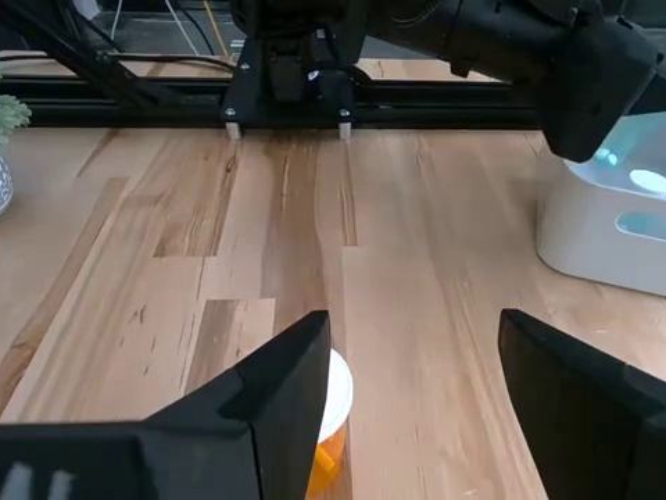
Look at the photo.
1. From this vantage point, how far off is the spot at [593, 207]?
261mm
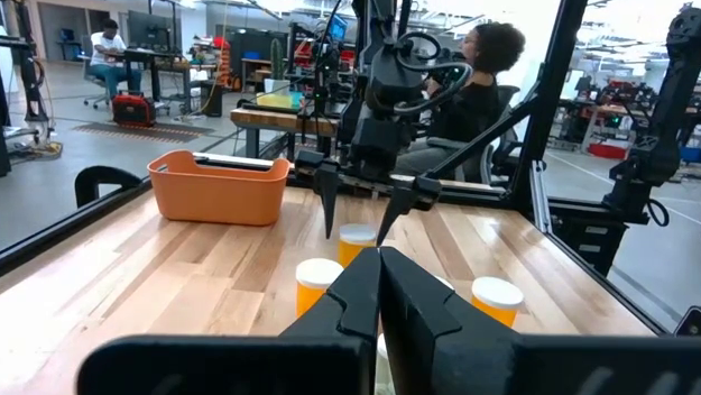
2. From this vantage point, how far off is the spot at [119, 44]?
4241mm
